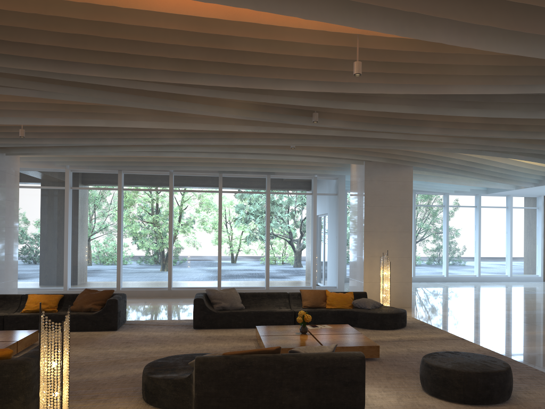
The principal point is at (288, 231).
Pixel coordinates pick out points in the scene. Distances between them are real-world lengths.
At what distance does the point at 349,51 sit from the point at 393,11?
1273 millimetres

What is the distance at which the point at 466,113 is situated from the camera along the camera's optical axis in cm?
680

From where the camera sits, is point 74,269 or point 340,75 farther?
point 74,269

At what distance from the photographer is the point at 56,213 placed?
1298 cm

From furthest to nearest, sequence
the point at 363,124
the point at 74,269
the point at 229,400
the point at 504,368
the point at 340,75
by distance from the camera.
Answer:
the point at 74,269, the point at 363,124, the point at 340,75, the point at 504,368, the point at 229,400

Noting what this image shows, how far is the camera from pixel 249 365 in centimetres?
448

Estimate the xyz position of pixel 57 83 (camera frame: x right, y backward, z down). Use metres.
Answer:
(-2.86, -5.82, -1.82)

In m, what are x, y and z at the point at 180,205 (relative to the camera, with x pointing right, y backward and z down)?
(-3.09, -13.49, -0.76)

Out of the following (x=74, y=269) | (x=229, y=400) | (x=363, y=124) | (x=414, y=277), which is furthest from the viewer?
(x=414, y=277)

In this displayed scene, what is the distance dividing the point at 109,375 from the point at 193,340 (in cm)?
210

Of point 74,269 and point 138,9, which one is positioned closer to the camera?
point 138,9

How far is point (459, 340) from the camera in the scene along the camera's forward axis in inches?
314

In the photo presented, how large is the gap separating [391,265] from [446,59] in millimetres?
6856

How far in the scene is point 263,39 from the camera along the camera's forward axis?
203 inches

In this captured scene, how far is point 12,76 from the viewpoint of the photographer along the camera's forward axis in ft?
18.4

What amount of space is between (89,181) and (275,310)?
734 centimetres

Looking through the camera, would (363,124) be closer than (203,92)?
No

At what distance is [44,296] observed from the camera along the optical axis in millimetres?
8708

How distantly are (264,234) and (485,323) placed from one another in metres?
6.58

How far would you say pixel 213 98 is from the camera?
6.68 m

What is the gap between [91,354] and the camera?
22.2 feet

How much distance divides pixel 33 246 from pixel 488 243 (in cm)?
1631

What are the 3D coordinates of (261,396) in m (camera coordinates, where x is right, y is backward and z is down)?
(-0.26, -4.49, 1.57)
